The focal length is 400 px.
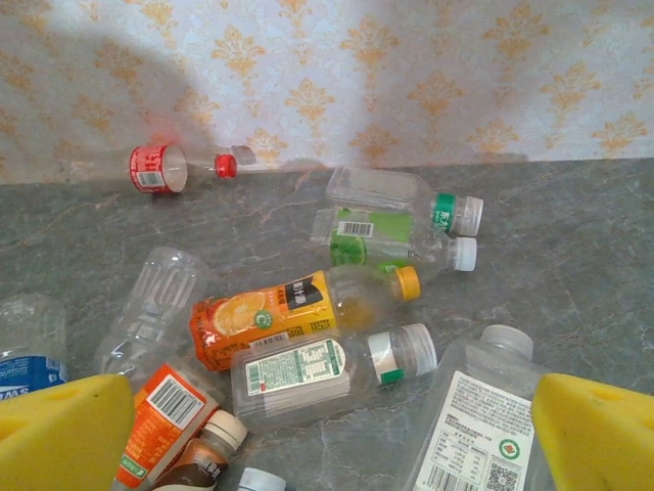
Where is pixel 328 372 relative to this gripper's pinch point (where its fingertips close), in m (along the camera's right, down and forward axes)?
(-0.002, 0.063, 0.207)

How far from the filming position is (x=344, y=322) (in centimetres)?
34.5

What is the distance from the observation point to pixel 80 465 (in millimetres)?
75

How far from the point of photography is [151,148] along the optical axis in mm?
505

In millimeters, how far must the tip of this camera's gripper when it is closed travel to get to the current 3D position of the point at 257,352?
237

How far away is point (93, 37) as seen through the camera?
0.43m

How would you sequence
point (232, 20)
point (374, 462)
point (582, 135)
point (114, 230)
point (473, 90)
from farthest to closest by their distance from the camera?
point (114, 230)
point (582, 135)
point (473, 90)
point (232, 20)
point (374, 462)

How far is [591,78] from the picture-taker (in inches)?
16.41

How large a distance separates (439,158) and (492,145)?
0.06 m

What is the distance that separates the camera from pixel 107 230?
1.676ft

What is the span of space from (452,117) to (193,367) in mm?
385

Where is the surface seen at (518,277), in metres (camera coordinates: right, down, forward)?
(0.188, 0.036, 0.399)

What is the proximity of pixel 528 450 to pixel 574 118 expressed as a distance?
0.37 m

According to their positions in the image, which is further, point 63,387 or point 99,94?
point 99,94

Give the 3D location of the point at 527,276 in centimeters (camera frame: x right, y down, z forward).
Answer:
(19.7, 3.5, 39.8)

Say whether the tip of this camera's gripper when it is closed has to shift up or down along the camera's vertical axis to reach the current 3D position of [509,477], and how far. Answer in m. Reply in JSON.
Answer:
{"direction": "down", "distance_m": 0.113}

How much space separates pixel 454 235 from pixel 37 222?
0.54 m

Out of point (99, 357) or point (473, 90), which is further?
point (473, 90)

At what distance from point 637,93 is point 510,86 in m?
0.13

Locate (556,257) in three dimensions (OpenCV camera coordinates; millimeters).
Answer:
(232, 16, 409)

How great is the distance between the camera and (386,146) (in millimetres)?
508

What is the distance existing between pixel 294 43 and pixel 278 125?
0.347ft

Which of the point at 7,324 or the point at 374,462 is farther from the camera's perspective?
the point at 7,324

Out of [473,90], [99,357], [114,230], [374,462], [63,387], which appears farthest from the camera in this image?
[114,230]

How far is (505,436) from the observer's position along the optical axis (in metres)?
0.26

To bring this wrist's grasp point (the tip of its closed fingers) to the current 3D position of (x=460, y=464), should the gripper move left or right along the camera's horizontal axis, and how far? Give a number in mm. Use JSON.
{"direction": "right", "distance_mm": 84}

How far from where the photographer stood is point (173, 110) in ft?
1.62
